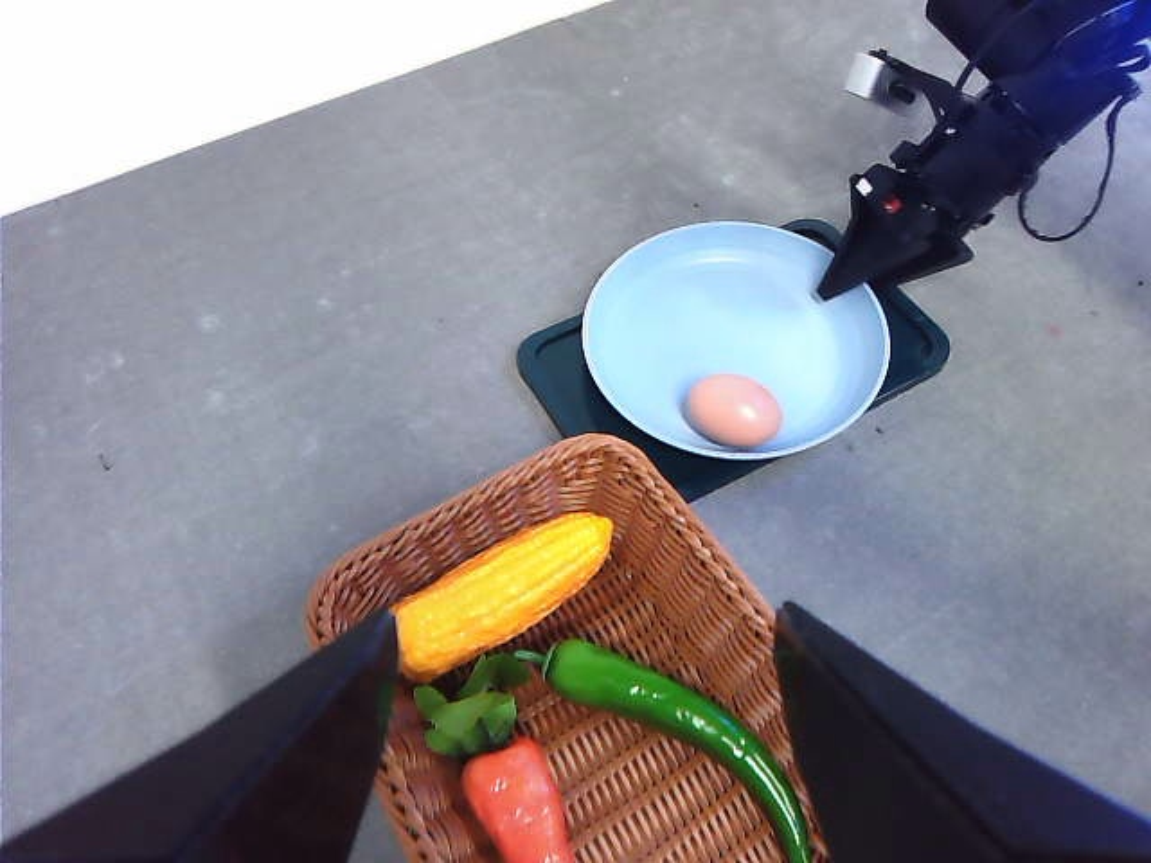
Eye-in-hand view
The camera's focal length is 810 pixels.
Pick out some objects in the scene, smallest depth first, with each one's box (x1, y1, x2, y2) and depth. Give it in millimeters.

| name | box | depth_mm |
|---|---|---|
| red carrot | [462, 737, 574, 863] | 375 |
| green chili pepper | [516, 640, 811, 863] | 408 |
| yellow corn | [392, 512, 613, 681] | 419 |
| brown basket | [306, 435, 827, 863] | 456 |
| pink egg | [685, 374, 782, 448] | 503 |
| black tray | [518, 219, 950, 500] | 575 |
| light blue plate | [583, 221, 890, 460] | 600 |

